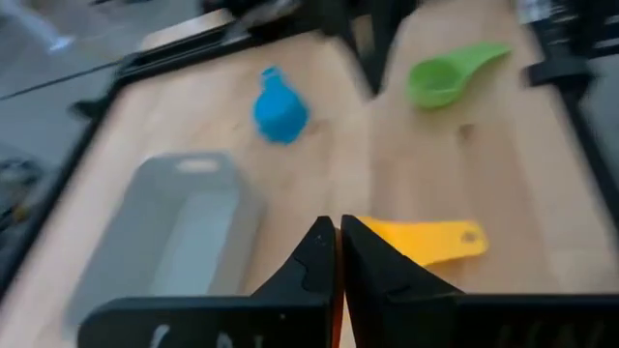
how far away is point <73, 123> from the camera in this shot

In this image, the depth of point <73, 123> is roughly 269.8 centimeters.

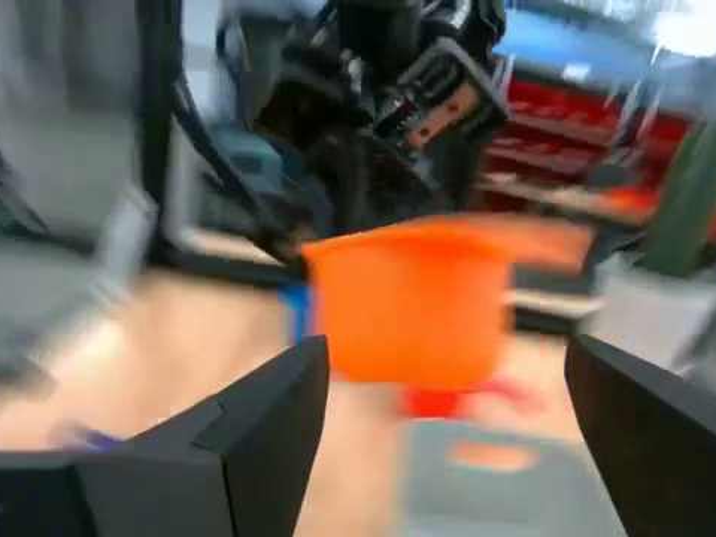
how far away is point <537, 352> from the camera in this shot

In this image, the depth of point <537, 352> is roughly 62.8 centimeters.

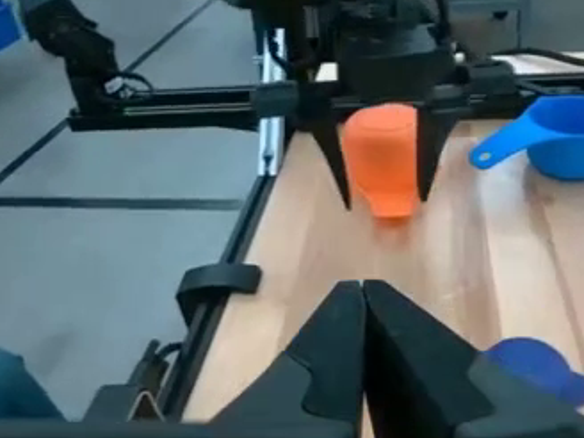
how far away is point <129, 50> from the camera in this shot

In this image, the depth of point <129, 50> is roughly 354.9 centimeters.

